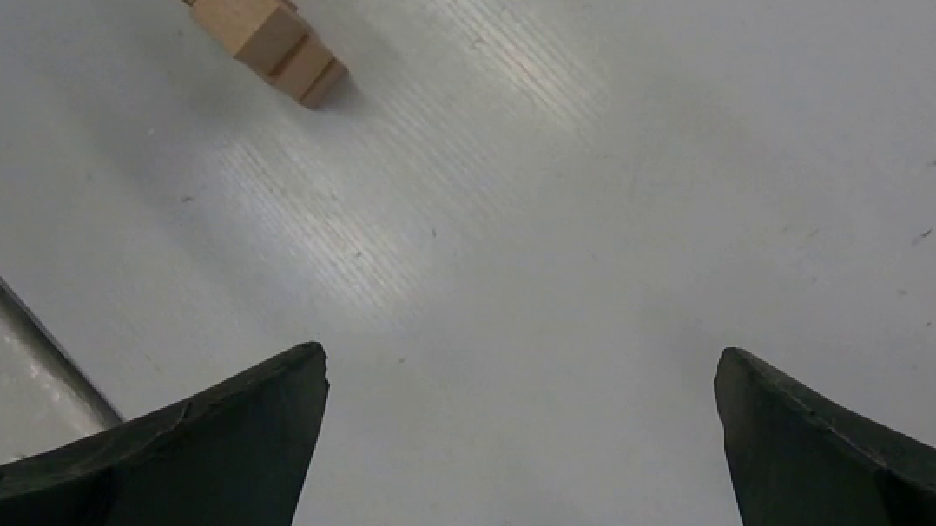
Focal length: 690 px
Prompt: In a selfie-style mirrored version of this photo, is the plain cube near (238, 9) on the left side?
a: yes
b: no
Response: b: no

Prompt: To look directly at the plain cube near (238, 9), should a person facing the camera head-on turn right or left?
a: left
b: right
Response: b: right

